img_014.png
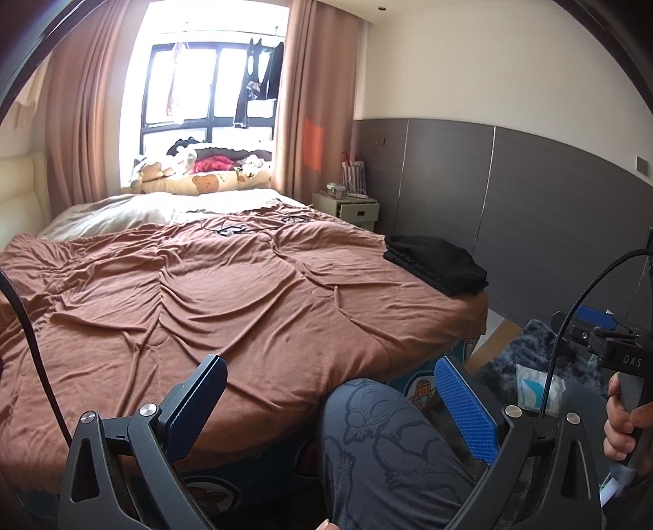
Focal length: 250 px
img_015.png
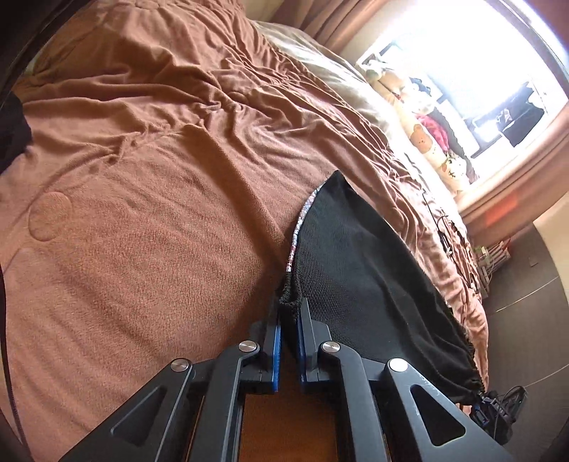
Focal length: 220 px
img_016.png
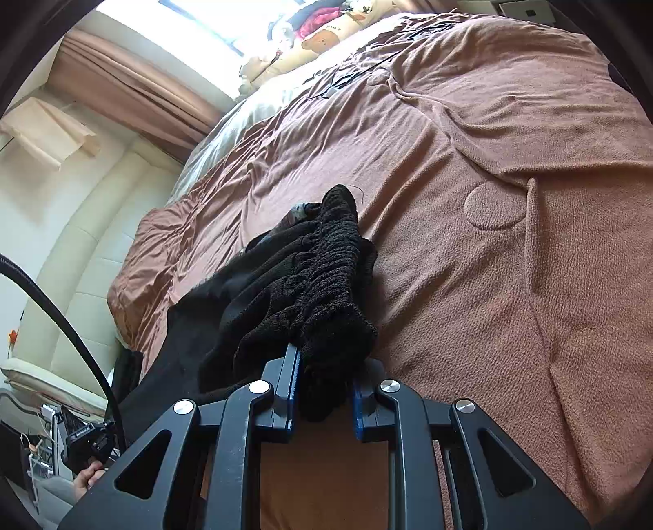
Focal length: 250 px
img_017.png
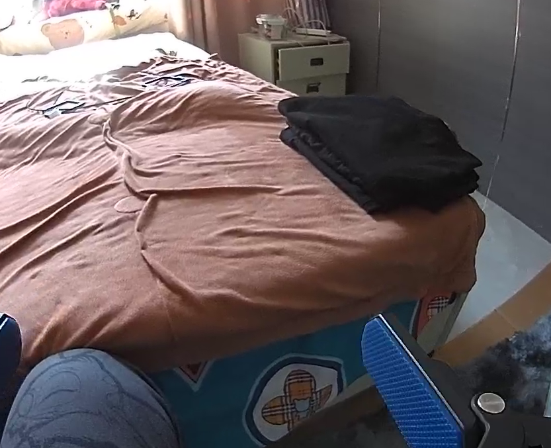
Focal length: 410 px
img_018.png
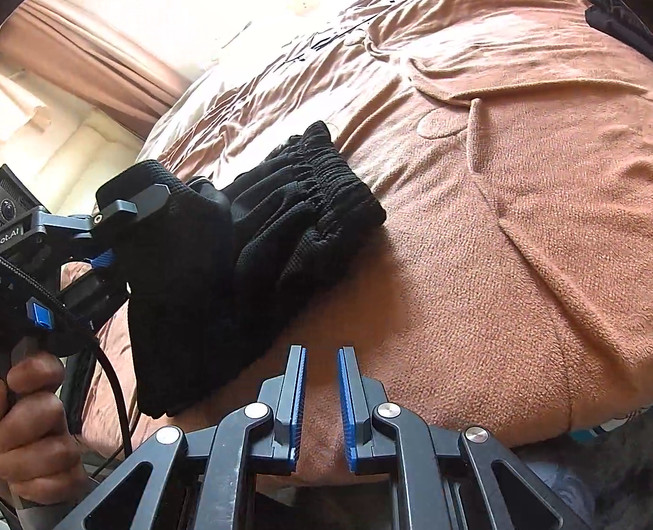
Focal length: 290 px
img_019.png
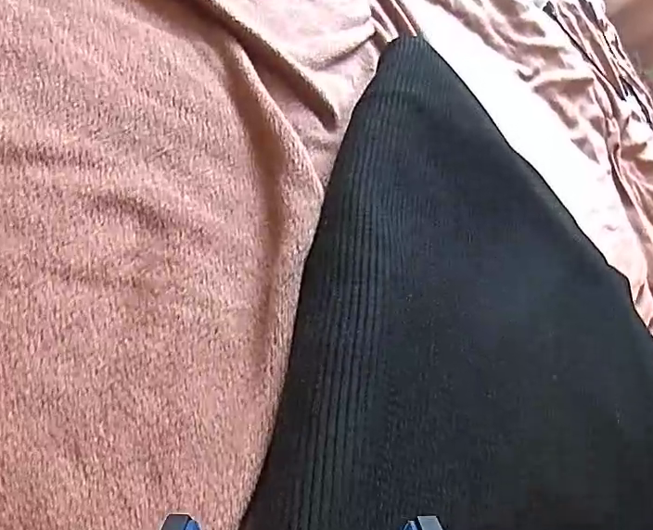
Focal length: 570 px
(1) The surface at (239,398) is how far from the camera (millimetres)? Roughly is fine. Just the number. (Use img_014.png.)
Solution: 310
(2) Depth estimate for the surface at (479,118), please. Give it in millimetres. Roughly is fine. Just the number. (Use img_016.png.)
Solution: 185
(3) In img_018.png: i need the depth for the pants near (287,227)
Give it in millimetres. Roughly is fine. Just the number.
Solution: 204
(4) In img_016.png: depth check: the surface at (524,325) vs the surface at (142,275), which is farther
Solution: surface at (142,275)
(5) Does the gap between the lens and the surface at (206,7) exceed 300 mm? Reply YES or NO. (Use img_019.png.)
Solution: NO
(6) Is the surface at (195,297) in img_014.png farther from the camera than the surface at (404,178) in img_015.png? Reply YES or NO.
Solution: NO
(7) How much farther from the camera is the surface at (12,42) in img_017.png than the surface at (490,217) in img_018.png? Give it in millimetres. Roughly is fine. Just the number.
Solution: 1258
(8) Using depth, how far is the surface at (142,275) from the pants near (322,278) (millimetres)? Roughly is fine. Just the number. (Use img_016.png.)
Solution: 814
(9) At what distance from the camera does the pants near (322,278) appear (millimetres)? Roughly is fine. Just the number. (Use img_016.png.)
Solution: 115
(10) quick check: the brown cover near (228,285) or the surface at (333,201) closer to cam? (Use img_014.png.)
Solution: brown cover near (228,285)
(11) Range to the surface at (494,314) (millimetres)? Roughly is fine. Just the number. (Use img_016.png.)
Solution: 115
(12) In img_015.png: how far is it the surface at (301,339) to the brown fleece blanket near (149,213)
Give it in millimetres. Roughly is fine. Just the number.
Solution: 170
